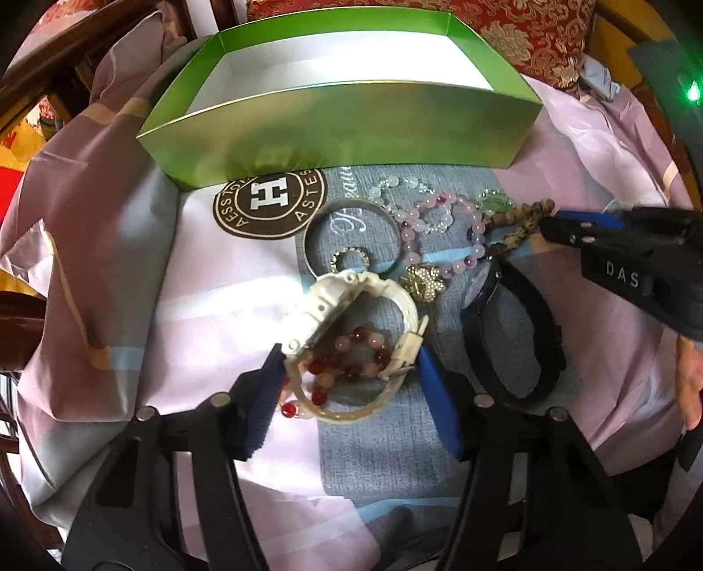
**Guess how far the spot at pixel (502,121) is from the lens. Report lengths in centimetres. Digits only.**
13.4

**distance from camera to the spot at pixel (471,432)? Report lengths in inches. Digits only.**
2.5

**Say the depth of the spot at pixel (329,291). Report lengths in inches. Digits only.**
4.3

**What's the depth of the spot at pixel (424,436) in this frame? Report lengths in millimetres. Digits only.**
115

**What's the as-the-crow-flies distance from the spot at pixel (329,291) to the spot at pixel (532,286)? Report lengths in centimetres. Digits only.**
11.5

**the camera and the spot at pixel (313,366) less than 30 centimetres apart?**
yep

